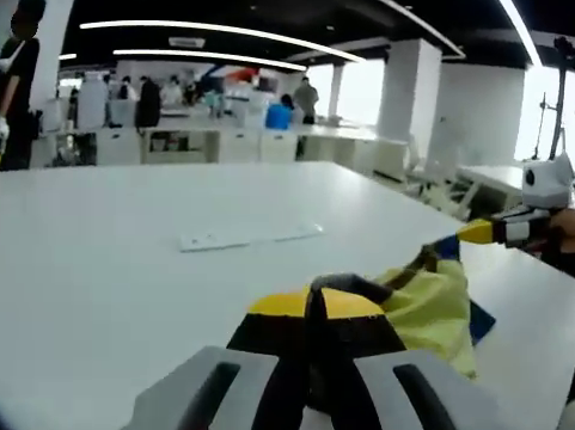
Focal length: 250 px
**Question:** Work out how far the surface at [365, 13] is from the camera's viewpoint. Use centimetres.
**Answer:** 278 cm

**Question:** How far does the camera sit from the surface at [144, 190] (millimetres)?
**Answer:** 641 mm

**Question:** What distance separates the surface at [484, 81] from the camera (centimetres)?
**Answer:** 291 cm

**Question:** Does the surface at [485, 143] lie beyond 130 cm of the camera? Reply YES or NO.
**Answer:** YES

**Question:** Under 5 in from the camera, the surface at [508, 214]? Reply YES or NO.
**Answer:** NO

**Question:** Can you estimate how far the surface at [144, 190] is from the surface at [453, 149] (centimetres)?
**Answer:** 468 cm

